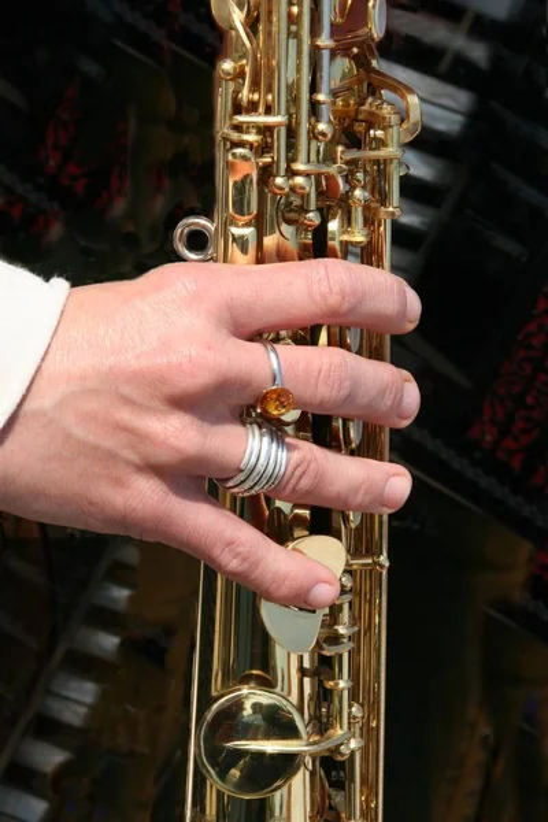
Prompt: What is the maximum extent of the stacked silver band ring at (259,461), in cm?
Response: 2.1 cm

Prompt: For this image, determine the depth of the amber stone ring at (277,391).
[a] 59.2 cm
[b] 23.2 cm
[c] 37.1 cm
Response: c

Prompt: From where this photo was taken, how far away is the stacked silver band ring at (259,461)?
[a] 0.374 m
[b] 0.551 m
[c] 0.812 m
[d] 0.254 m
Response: a

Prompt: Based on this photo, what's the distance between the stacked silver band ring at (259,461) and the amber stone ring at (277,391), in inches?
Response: 0.8 in

